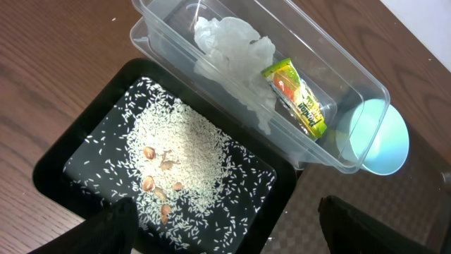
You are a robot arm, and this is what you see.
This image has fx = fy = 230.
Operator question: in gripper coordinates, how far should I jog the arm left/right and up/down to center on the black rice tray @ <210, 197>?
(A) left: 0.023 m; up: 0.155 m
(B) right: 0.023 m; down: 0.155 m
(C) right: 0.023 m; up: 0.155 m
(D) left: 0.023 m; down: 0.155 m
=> D
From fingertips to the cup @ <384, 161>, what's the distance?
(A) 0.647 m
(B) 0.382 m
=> B
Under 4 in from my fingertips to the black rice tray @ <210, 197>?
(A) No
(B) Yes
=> A
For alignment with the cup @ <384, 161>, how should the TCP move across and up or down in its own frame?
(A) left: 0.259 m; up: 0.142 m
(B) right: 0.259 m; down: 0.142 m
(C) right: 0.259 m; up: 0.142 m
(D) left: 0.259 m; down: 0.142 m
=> B
